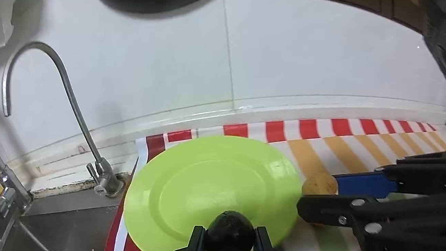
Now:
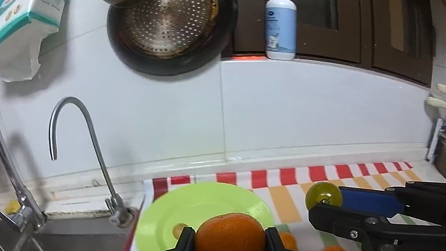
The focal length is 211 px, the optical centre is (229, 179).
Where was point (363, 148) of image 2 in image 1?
[389, 103]
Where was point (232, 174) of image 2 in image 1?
[242, 126]
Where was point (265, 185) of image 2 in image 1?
[282, 138]
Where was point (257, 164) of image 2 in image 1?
[272, 114]
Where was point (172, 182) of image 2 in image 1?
[169, 138]
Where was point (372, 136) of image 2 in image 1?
[396, 91]
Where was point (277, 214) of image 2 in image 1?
[300, 171]
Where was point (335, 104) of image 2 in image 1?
[359, 50]
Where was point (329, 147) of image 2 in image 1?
[352, 98]
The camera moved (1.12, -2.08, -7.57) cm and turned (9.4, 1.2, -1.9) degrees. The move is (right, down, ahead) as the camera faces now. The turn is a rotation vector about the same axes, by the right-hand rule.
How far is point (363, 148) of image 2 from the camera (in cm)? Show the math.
Same point in image 1: (389, 103)
Lens distortion: too large to triangulate
Depth: about 46.1 cm
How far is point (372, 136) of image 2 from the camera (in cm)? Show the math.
Same point in image 1: (396, 91)
Lens distortion: too large to triangulate
Depth: about 45.3 cm
